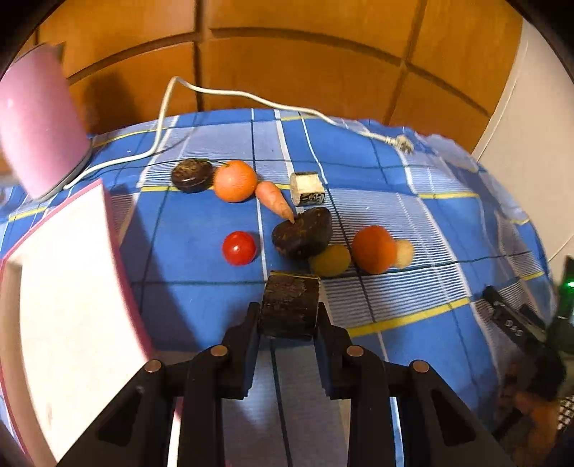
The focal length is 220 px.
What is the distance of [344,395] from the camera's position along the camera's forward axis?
0.208 ft

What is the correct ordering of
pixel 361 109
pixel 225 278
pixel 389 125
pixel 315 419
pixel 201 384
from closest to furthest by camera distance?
pixel 201 384 → pixel 315 419 → pixel 225 278 → pixel 361 109 → pixel 389 125

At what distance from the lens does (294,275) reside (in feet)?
0.368

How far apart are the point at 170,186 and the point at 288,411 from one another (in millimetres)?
229

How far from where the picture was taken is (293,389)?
120 millimetres

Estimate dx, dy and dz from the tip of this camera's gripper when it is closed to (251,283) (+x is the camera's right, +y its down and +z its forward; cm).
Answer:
(-2.5, -1.0, 3.0)

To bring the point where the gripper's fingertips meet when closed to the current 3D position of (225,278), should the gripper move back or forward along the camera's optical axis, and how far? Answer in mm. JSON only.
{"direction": "forward", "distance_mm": 29}

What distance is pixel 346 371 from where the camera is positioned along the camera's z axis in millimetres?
68

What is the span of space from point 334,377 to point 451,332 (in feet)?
0.541

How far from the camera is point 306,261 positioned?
0.583 ft

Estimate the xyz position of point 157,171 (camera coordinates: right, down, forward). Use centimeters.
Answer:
(-15.0, -9.2, 21.4)

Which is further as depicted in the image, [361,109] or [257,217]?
[361,109]

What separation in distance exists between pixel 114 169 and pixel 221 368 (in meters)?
0.290

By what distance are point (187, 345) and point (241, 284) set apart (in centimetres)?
6.0

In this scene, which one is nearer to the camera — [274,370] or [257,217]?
[274,370]

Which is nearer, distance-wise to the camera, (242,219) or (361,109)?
(242,219)

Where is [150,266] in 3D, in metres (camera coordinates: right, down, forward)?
(-0.109, 0.012, 0.153)

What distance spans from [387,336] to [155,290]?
18.0 cm

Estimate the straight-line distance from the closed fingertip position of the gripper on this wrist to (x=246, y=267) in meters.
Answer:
0.053

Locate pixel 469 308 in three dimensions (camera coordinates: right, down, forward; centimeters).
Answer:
(19.6, 6.1, 16.8)

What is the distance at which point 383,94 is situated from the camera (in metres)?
0.339

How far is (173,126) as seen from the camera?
0.279m

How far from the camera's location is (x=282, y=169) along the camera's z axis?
0.799ft

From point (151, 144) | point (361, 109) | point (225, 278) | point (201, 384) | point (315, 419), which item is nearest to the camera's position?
point (201, 384)

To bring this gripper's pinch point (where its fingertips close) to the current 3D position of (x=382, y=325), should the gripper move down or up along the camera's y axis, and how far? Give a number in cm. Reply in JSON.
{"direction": "down", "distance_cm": 2.3}

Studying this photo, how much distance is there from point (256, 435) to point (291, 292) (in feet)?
0.310

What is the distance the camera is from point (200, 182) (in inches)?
7.69
